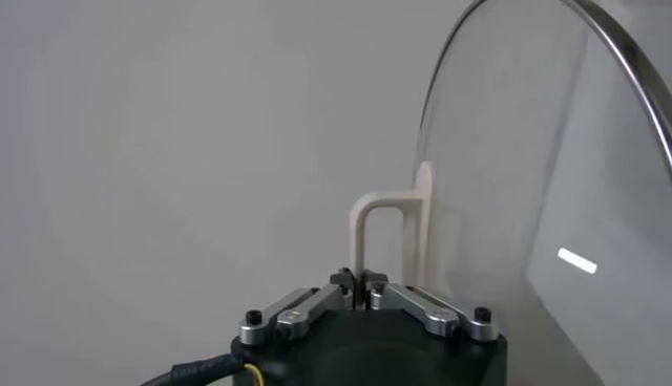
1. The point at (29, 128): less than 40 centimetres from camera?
No.
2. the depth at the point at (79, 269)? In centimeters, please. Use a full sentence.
The distance from the camera to the point at (79, 269) comes out to 66.9 centimetres.
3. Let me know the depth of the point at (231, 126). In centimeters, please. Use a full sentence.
The range from the camera to the point at (231, 126) is 56.0 centimetres.
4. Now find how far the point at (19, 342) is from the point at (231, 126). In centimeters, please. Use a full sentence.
Measured point to point, the point at (231, 126) and the point at (19, 342) are 68.8 centimetres apart.
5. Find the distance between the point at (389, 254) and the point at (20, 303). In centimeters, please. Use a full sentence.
The actual distance between the point at (389, 254) and the point at (20, 303) is close to 75.7 centimetres.
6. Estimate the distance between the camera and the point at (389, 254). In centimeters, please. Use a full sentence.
Seen from the camera, the point at (389, 254) lies at a depth of 61.4 centimetres.
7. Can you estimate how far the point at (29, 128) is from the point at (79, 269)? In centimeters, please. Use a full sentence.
A string stretched from the point at (79, 269) to the point at (29, 128) would measure 27.3 centimetres.
